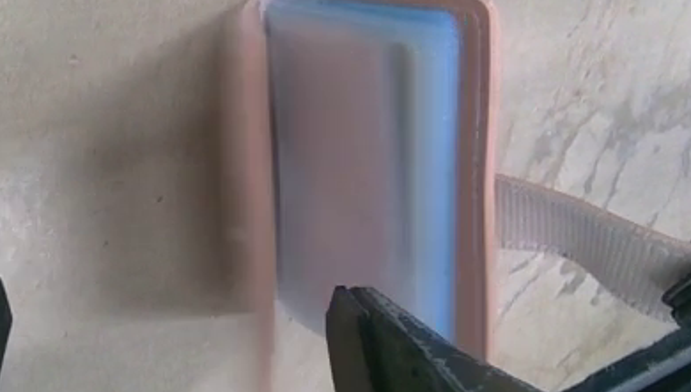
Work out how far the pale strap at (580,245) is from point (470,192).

25 millimeters

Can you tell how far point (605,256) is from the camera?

171 millimeters

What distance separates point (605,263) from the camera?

171 millimeters

